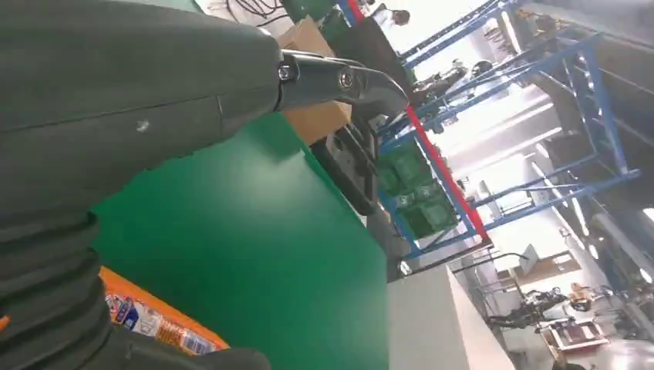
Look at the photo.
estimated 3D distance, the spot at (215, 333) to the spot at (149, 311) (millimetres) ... 83
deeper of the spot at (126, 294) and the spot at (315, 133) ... spot at (315, 133)
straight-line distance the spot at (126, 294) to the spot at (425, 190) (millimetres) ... 2501
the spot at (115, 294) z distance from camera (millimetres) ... 242
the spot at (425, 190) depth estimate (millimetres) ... 2583
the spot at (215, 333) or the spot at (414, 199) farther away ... spot at (414, 199)
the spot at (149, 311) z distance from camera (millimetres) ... 255
